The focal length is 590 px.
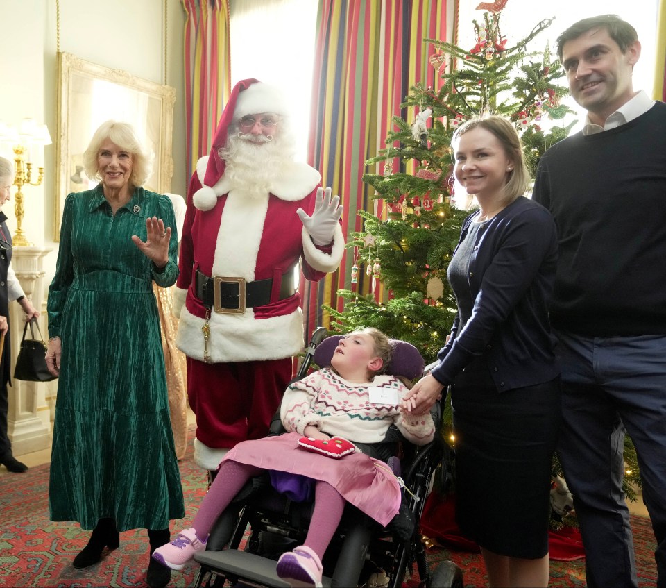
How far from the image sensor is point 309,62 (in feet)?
15.2

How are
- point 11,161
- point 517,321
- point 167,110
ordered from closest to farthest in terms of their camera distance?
point 517,321, point 11,161, point 167,110

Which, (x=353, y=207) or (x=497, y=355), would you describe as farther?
(x=353, y=207)

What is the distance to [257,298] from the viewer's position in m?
2.30

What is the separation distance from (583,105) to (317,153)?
285 cm

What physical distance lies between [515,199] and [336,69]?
3012mm

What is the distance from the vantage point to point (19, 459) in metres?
3.64

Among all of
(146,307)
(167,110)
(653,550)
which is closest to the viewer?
(146,307)

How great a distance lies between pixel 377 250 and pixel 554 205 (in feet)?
3.75

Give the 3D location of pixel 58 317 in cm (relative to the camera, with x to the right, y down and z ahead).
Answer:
(-105, 9, 226)

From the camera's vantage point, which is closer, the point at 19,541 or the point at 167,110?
the point at 19,541

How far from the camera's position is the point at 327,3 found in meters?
4.34

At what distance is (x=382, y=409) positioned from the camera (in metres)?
1.97

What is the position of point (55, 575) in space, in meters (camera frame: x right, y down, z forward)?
(-1.08, 1.10, 2.29)

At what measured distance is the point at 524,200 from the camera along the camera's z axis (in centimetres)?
167

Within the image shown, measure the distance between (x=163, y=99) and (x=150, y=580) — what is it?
13.5 ft

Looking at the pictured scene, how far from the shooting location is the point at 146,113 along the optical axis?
16.5ft

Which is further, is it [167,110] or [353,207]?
[167,110]

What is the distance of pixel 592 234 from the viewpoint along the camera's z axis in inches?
66.5

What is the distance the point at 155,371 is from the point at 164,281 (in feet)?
1.12

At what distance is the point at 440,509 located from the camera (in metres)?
2.73

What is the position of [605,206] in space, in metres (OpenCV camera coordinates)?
(0.77, -0.25, 1.67)

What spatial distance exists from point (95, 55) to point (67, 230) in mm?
3062
